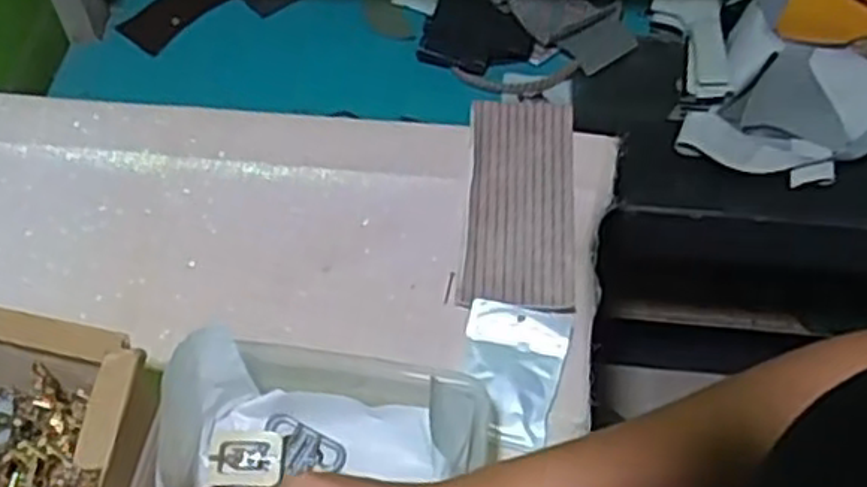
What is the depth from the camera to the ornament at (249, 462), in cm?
58.8
